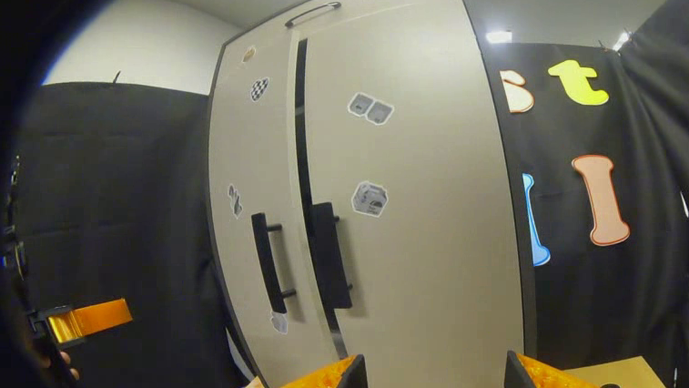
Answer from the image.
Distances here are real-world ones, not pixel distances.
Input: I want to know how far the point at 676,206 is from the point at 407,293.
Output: 94.6 centimeters
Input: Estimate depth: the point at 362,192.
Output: 33.5 centimeters
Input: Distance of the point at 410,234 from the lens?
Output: 31.0 centimeters
